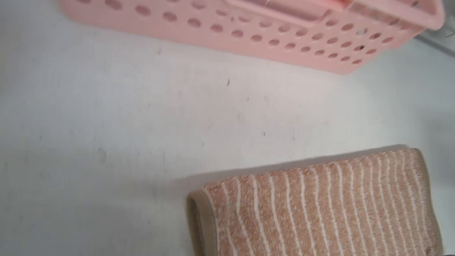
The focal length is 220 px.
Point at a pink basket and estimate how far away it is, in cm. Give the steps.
Position in the image: (318, 13)
Edges: (67, 15), (444, 15)
Size in the image = 444 - 67 = 377 px
Physical size ≈ 26.1 cm
Distance = focal length * physical size / size in the image = 220 * 26.1 / 377 = 15.2 cm
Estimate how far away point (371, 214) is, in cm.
21.4
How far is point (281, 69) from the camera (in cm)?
20.9
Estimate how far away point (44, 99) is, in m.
0.13
